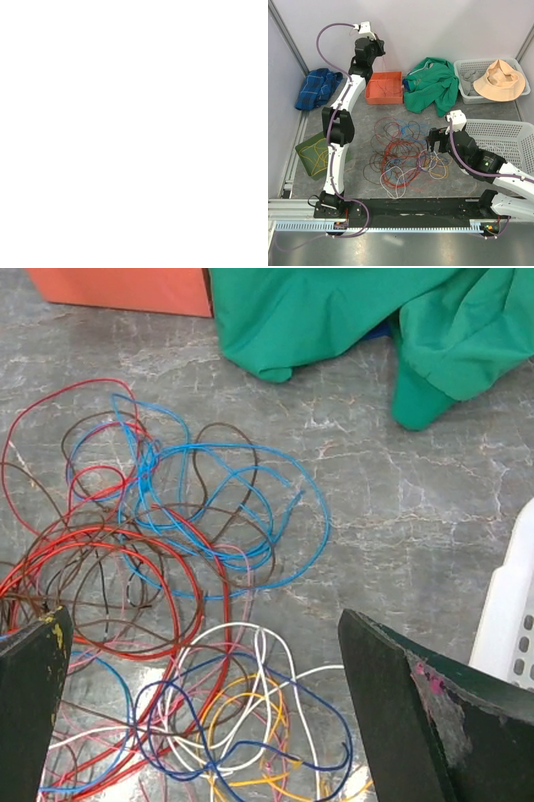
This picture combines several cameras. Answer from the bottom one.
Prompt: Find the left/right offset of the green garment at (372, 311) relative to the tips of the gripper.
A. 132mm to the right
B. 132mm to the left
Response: A.

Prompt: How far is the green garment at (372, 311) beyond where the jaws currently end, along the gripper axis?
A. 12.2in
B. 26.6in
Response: A.

